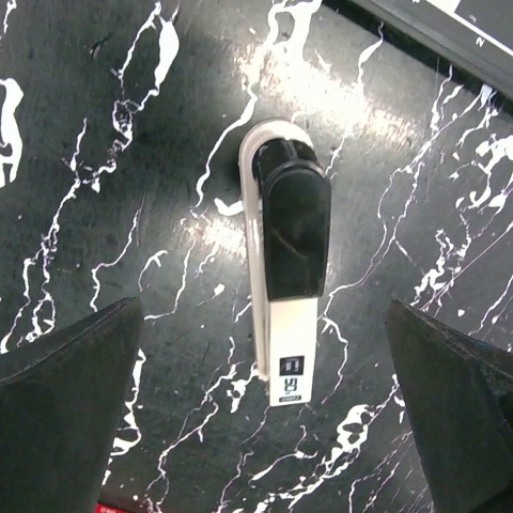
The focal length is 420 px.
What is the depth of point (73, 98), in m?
0.188
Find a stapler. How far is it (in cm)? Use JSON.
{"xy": [284, 184], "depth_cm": 15.4}
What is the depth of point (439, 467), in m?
0.104
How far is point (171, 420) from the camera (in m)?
0.271
